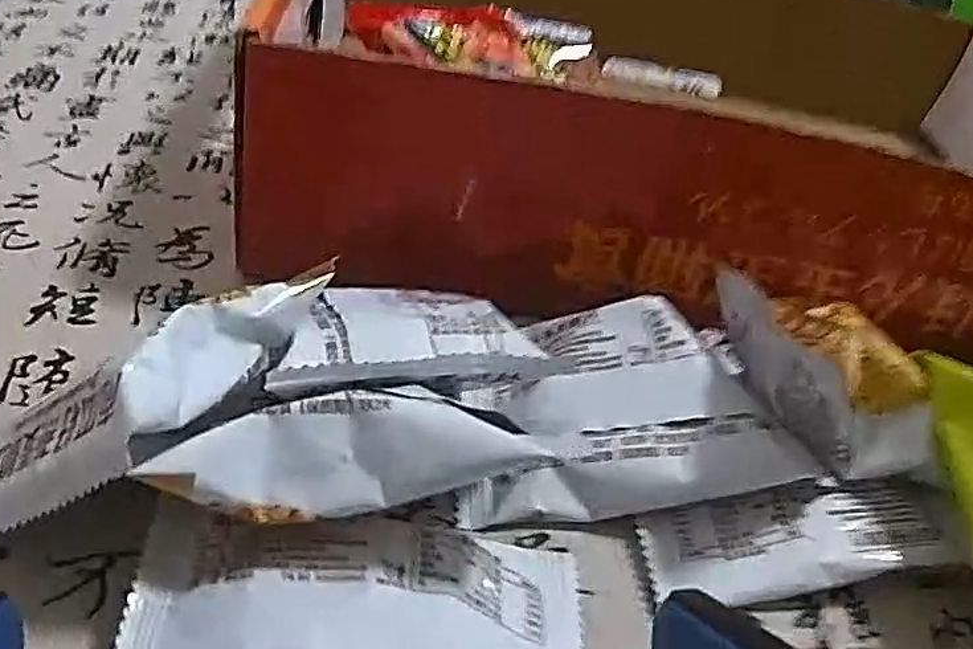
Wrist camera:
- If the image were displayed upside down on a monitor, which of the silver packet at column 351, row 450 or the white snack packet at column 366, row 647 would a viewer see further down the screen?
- the silver packet
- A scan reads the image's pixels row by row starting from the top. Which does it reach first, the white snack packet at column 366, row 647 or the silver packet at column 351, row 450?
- the silver packet
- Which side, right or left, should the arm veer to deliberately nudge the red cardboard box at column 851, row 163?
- right
